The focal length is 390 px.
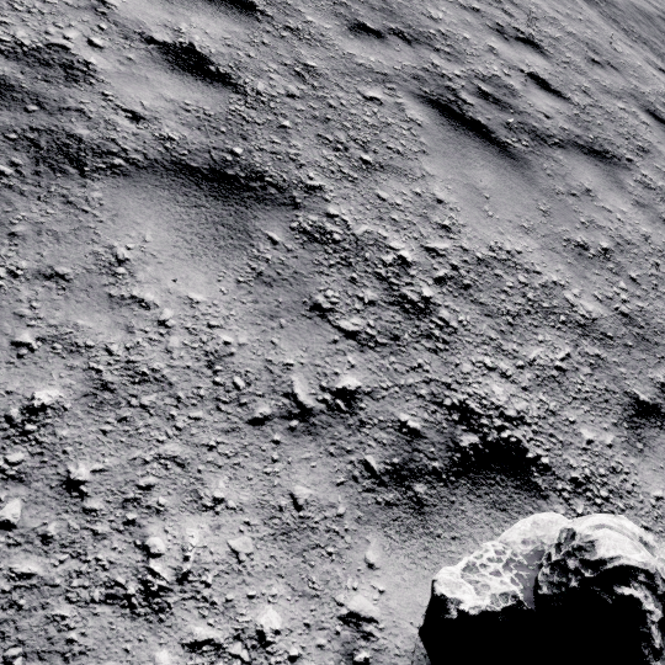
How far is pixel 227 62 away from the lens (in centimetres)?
299

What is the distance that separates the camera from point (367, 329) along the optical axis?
2.24m

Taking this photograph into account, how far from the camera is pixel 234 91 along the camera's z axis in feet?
9.36

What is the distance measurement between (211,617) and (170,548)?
0.28 meters

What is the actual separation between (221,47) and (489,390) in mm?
3165

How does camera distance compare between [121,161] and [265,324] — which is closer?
[265,324]

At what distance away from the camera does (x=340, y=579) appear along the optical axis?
1.58 m

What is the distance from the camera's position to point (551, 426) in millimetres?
2305

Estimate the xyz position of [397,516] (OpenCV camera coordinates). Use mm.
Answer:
(293, 839, 1778)

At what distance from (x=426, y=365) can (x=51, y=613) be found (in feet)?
6.26

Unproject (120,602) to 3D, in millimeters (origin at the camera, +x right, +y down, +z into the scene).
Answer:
(-737, 937, 1344)

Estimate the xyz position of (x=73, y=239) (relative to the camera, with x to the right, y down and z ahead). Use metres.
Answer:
(-1.27, -0.45, 1.93)

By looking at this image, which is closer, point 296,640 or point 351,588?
point 296,640

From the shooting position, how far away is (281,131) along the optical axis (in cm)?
281

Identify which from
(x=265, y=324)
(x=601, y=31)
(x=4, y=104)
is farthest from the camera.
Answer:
(x=601, y=31)

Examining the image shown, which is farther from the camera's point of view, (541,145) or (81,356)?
(541,145)

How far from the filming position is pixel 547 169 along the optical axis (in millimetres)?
3775

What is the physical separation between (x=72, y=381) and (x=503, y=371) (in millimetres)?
2261

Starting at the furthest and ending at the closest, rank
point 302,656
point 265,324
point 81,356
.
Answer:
1. point 265,324
2. point 81,356
3. point 302,656

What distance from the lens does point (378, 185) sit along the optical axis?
287 centimetres

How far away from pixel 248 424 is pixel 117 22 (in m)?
3.00

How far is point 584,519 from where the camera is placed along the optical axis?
1346mm

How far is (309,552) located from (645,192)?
16.3ft
